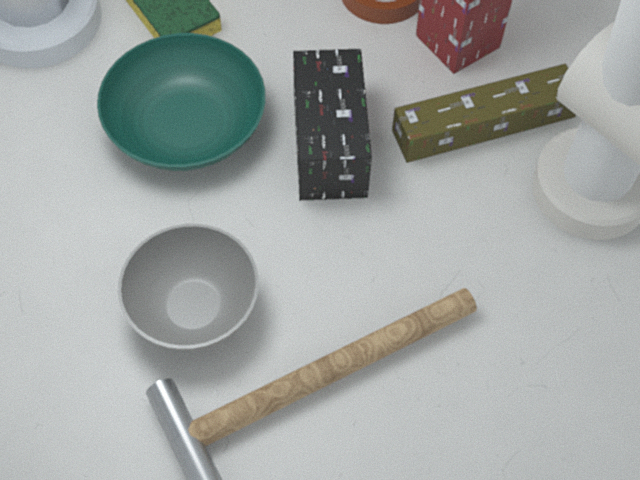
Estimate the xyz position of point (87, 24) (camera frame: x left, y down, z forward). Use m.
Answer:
(0.249, -0.231, 1.066)

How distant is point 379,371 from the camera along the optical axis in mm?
903

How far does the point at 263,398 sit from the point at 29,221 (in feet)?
1.002

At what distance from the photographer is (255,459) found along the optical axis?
2.825 feet

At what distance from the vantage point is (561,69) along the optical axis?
40.50 inches

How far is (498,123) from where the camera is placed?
3.305 ft

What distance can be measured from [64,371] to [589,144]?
51.8 centimetres

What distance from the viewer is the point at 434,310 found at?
0.906 m

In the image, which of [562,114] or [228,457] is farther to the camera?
[562,114]

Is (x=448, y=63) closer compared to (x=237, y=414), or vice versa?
(x=237, y=414)

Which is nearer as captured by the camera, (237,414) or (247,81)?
(237,414)

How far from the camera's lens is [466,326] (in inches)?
36.47

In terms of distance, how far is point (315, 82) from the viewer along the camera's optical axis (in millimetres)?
976

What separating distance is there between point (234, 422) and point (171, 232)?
7.44 inches

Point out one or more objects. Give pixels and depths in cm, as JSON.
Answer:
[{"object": "bowl", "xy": [188, 287], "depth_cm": 93.9}, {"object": "box", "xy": [480, 114], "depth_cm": 99.9}]

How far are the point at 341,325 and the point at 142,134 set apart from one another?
0.294 metres

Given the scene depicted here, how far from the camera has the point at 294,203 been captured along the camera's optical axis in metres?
0.991

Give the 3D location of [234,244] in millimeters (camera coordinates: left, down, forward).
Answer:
(79, 4, 919)
